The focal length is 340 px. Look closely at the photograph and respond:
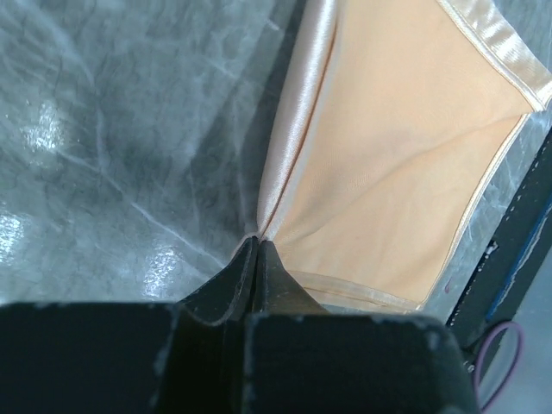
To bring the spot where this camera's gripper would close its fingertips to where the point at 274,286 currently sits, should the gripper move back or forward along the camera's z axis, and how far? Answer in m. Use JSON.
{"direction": "back", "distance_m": 0.057}

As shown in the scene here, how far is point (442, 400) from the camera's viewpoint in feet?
0.09

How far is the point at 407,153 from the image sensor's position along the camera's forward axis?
0.817ft

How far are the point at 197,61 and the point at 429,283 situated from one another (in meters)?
0.27

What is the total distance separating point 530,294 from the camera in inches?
16.55

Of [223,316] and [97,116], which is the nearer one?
[223,316]

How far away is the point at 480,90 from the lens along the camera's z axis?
26.5cm

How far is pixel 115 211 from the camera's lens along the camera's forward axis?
0.569 ft

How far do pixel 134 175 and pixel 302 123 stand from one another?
9.5 centimetres

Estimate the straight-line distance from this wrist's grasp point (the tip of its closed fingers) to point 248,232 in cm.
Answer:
6.5

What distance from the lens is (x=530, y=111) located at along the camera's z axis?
0.984 feet

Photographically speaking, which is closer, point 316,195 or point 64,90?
point 64,90

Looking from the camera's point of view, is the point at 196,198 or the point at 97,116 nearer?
the point at 97,116

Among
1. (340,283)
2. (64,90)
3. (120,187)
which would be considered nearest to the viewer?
(64,90)

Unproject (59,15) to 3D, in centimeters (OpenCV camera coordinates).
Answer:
(-9.2, -8.2, 14.2)

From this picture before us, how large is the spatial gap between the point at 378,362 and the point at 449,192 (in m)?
0.30

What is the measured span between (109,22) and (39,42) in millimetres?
30

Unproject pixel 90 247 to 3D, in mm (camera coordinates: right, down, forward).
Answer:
(-95, 20, 173)

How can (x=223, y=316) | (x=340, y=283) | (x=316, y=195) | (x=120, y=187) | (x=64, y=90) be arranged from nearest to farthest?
(x=223, y=316), (x=64, y=90), (x=120, y=187), (x=316, y=195), (x=340, y=283)

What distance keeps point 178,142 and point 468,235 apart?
291 millimetres

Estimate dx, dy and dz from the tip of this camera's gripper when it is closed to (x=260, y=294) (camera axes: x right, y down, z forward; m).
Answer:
(0.002, 0.004, -0.062)

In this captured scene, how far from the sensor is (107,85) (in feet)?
0.51

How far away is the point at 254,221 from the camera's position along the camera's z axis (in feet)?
0.70

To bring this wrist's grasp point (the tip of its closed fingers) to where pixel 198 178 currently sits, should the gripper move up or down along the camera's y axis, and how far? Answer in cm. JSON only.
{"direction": "up", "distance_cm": 3.5}

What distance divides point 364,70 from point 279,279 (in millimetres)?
170

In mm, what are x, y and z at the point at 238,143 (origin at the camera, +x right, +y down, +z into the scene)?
(-21, -38, 194)

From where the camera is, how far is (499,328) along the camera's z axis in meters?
0.39
